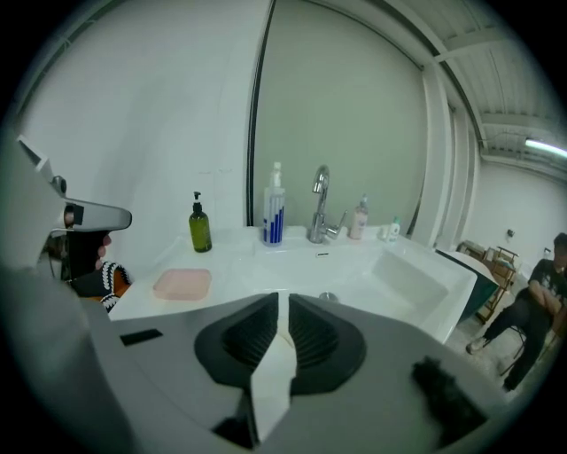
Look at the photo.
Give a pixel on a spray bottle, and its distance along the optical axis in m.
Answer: 275,213, 0.379 m
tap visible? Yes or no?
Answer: yes
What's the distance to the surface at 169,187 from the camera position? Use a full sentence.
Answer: In this image, the depth of the surface at 169,187 is roughly 0.364 m.
